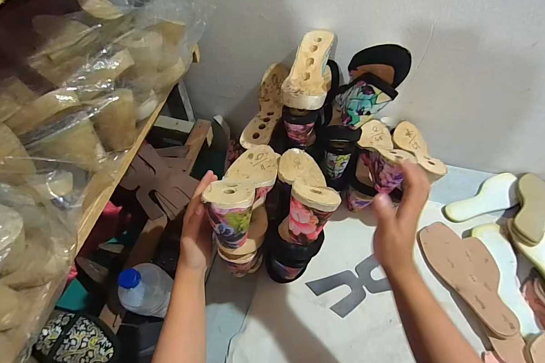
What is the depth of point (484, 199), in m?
0.709
